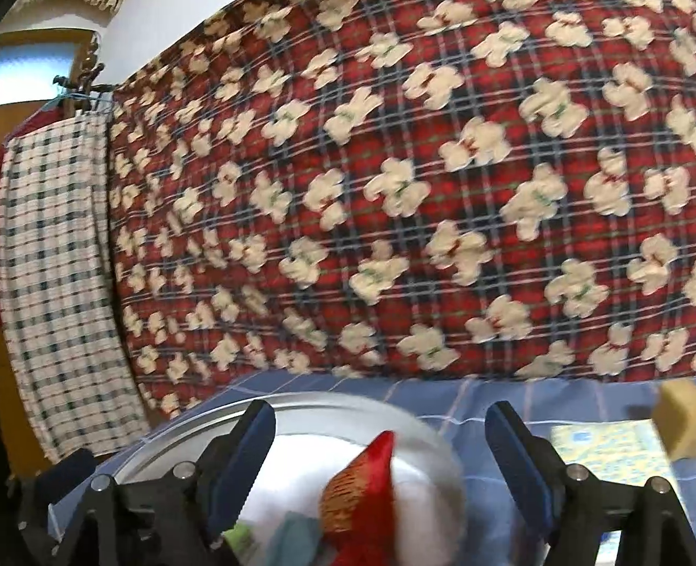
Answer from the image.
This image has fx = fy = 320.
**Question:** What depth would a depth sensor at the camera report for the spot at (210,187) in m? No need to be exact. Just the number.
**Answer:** 0.51

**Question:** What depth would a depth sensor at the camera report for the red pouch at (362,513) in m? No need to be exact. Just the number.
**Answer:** 0.15

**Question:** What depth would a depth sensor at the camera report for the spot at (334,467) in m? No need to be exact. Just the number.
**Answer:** 0.26

